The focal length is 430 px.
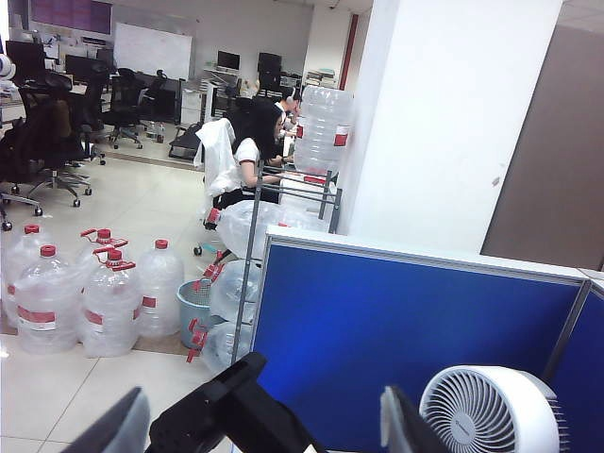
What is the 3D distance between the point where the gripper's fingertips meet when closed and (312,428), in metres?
0.804

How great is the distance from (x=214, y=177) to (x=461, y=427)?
89.36 inches

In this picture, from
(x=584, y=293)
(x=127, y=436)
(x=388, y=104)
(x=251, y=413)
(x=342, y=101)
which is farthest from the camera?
(x=342, y=101)

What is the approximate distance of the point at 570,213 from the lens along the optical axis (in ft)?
5.617

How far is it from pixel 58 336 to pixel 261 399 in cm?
168.2

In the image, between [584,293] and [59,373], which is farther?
[59,373]

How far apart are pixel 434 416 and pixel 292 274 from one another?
1.099ft

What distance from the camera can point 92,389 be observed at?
163.9cm

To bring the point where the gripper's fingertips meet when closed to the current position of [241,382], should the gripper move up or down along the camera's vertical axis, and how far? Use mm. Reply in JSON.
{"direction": "down", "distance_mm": 117}

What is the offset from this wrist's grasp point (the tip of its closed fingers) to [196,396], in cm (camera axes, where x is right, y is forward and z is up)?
(-9.4, 30.6, -12.3)

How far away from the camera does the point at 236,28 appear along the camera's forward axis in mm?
5575

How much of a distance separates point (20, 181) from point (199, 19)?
134.39 inches

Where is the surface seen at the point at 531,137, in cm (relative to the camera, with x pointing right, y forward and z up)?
(85.7, 164.8, 33.5)

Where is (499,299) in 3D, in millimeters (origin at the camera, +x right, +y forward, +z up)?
(334, 748, -129)

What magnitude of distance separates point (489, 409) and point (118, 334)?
1579 millimetres

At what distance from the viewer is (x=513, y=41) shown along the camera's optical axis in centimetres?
155.4

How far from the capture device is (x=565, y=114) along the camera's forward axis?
63.82 inches

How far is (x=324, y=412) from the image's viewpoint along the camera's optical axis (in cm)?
81.6

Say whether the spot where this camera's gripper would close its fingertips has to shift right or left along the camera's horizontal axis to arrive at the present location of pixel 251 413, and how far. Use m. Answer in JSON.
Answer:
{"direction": "left", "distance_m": 0.043}

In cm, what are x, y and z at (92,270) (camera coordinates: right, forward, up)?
(-88.1, 176.5, -18.5)

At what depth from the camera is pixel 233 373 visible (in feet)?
1.428

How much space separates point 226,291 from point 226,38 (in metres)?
4.830

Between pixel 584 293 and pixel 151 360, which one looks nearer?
pixel 584 293

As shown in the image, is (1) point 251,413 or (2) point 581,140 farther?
(2) point 581,140

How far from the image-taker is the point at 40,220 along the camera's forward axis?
2849mm

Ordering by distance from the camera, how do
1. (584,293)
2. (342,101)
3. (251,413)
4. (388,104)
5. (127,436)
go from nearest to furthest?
(127,436)
(251,413)
(584,293)
(388,104)
(342,101)

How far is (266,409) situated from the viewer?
16.22 inches
